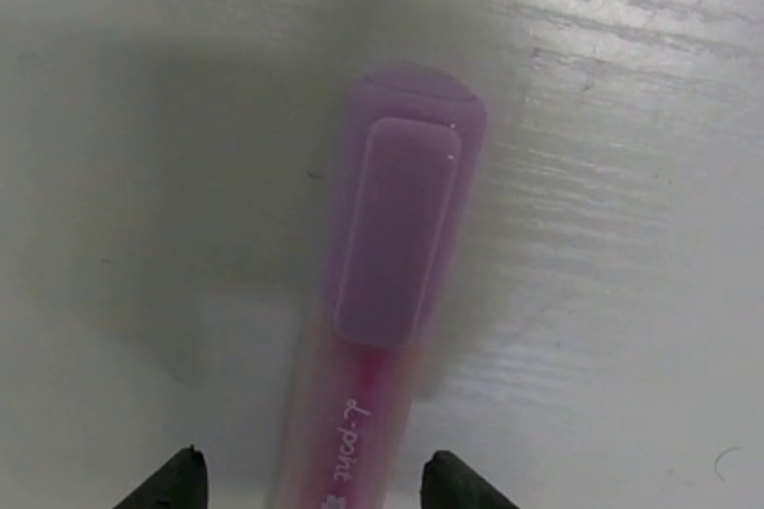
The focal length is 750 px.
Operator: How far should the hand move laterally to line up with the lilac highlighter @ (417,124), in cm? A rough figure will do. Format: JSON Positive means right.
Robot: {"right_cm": 2}
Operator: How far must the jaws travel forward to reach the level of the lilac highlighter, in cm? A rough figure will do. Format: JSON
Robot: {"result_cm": 3}
